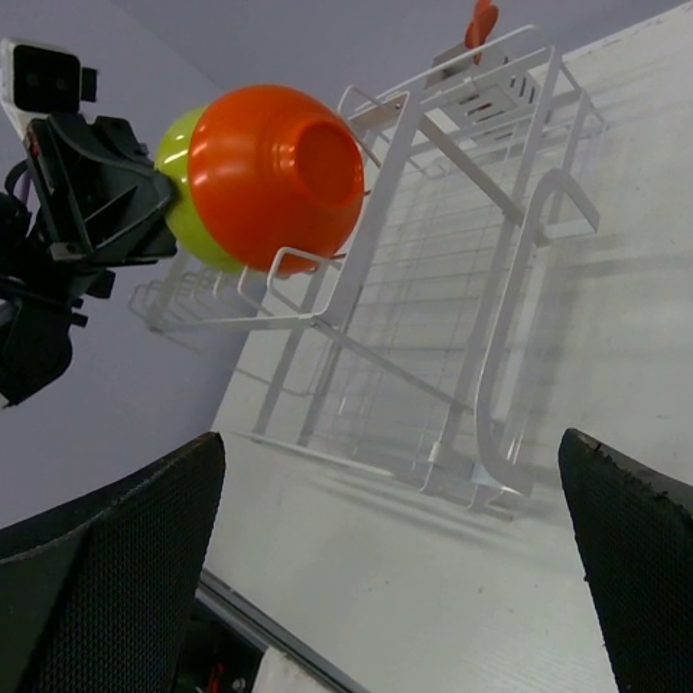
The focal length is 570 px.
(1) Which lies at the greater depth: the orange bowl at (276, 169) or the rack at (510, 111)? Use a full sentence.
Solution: Ranking the orange bowl at (276, 169) and the rack at (510, 111) by depth, the farther comes out as the rack.
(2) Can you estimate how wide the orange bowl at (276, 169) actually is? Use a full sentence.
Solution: The real width of the orange bowl at (276, 169) is roughly 3.7in.
